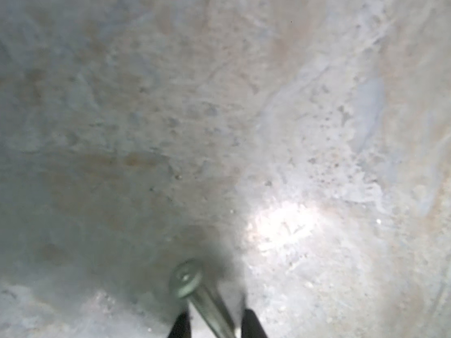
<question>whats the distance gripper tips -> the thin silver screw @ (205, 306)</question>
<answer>8 mm.</answer>
